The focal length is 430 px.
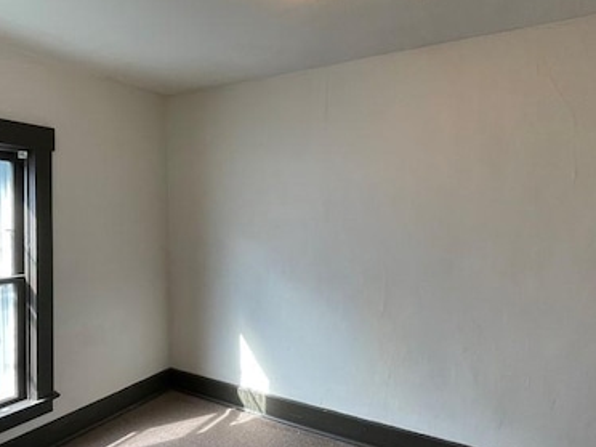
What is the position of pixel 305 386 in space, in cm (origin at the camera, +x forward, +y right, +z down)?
(282, 3, 107)

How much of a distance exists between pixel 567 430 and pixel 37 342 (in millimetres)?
2849

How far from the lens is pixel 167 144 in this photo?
3304 millimetres

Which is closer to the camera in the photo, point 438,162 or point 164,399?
point 438,162

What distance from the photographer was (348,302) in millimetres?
2662

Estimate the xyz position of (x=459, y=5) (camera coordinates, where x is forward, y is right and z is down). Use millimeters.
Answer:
(1944, 700, -964)

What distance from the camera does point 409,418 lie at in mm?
2512

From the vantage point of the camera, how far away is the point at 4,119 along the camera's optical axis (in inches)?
86.8

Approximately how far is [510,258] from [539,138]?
23.9 inches

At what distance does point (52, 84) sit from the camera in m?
2.46

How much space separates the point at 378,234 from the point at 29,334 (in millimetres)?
2147

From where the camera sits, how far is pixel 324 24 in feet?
6.89

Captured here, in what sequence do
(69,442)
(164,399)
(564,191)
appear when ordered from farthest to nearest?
(164,399) > (69,442) > (564,191)

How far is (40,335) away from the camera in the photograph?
241cm

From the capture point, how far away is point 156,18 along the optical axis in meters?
1.95

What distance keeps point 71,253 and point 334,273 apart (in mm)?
1666

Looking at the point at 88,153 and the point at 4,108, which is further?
the point at 88,153

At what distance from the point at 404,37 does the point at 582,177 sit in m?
1.10

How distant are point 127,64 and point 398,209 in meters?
1.86

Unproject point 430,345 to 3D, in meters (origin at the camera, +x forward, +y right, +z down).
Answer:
(2.44, 0.72, 0.68)

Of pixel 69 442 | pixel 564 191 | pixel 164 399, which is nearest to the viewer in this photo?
pixel 564 191

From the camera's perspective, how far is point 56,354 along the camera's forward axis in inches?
99.2

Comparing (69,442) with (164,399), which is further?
(164,399)
